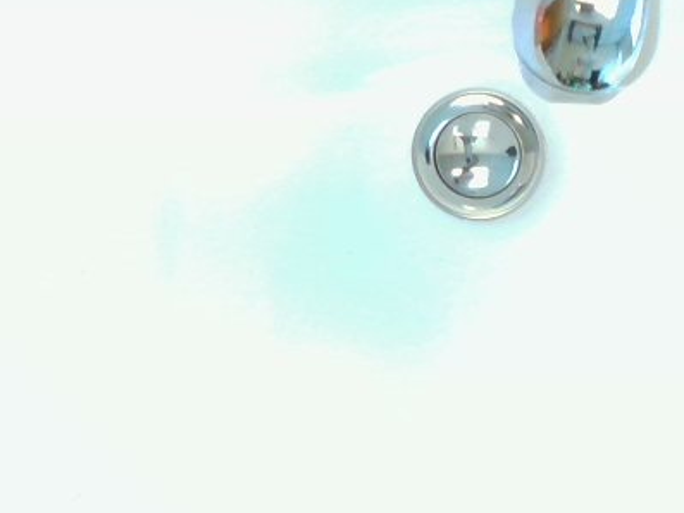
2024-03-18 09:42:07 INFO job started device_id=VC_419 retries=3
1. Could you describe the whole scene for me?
The view looks down into a very bright, nearly featureless white basin with a faint bluish-green tint in the middle. A round, polished metal drain sits toward the upper right, and the rounded end of a chrome faucet comes in at the top right corner. The shiny metal reflects bits of the surrounding room.
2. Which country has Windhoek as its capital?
Namibia
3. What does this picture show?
It shows a bright white sink basin from above, with a round chrome drain and part of a shiny chrome faucet.
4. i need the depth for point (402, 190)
476 mm
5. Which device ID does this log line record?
VC_419
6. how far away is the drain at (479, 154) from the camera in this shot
471 mm
